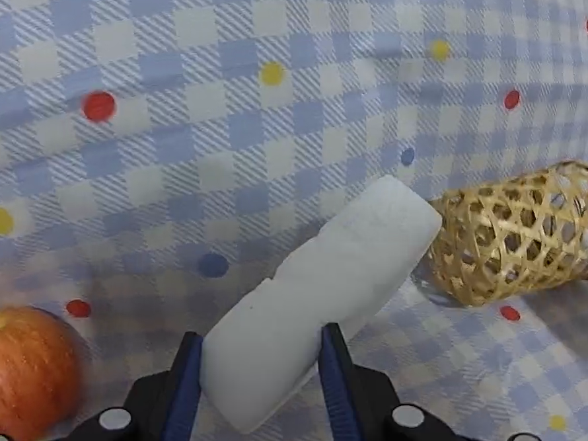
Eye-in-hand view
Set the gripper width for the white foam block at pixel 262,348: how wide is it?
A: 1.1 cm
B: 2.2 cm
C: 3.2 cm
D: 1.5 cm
C: 3.2 cm
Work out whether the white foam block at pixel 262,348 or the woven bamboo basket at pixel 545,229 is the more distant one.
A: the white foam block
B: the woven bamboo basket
B: the woven bamboo basket
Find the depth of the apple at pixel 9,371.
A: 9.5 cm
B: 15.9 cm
B: 15.9 cm
